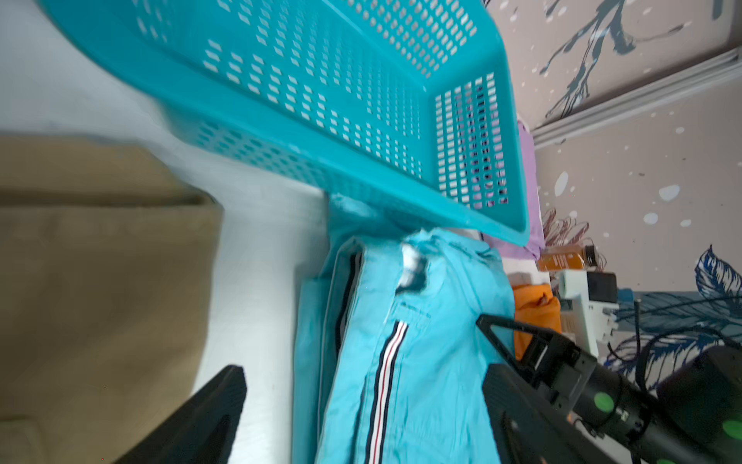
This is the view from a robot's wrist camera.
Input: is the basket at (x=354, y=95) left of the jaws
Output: yes
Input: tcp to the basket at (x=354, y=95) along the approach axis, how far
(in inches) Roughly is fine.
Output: 10
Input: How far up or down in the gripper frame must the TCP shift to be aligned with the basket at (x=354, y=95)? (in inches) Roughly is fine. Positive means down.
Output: -3
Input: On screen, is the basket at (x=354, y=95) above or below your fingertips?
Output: above
